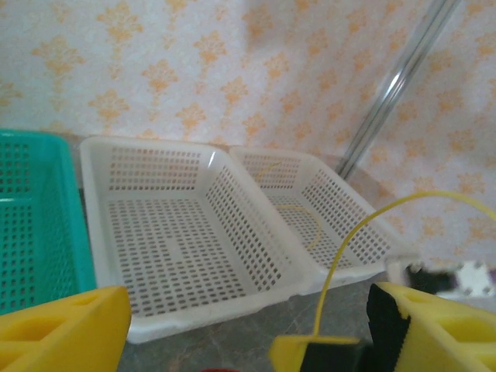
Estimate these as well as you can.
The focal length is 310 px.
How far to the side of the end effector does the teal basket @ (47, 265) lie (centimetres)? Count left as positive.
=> +25.3
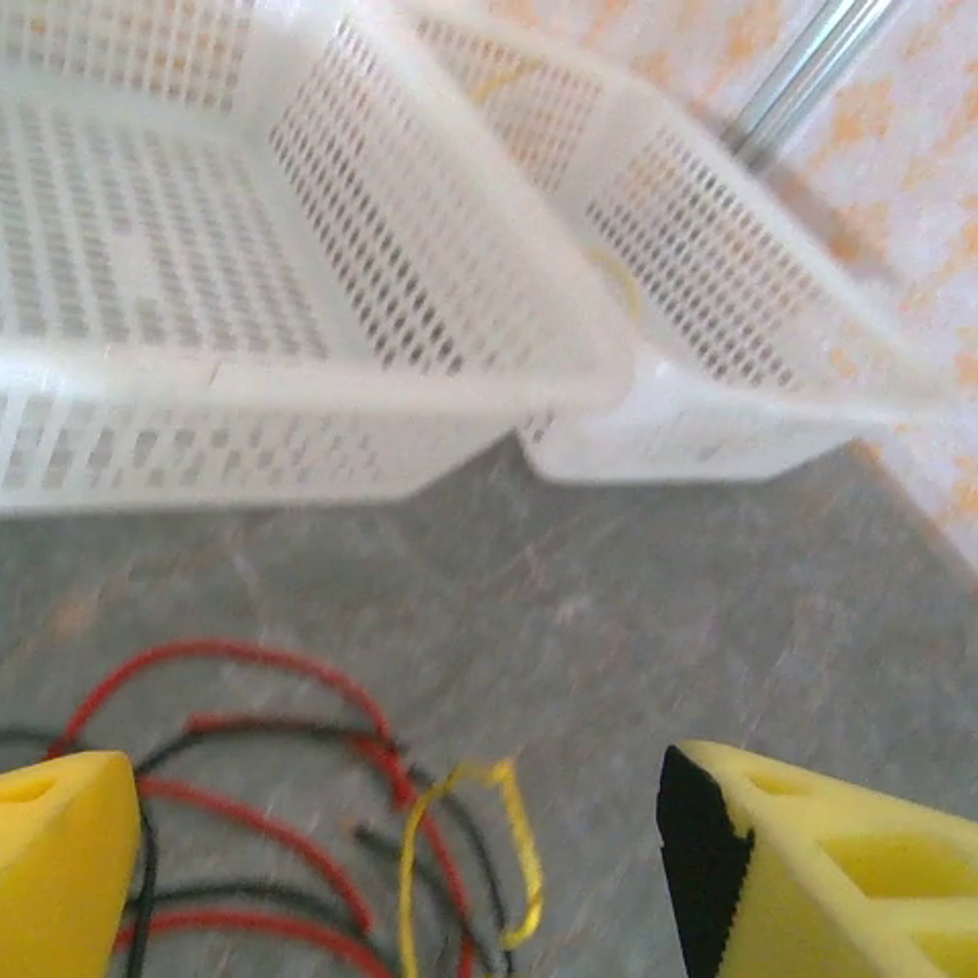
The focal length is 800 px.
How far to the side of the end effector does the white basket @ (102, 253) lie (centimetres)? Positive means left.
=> +13.1
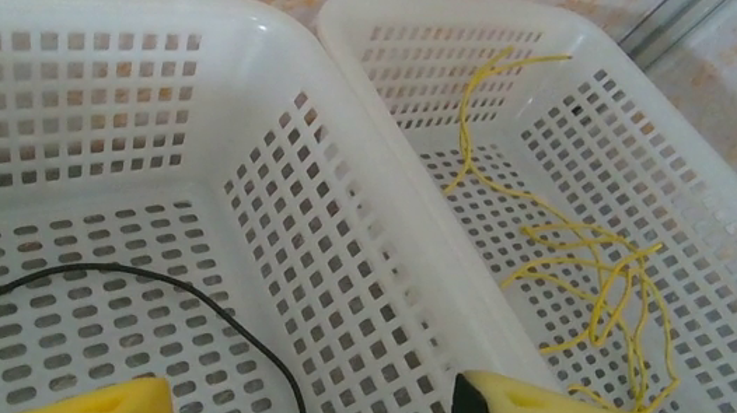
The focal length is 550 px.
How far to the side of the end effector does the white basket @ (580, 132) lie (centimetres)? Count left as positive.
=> -20.4
